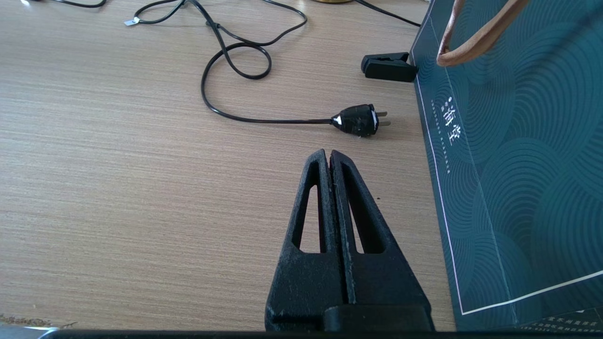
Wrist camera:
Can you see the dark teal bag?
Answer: yes
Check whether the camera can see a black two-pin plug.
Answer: yes
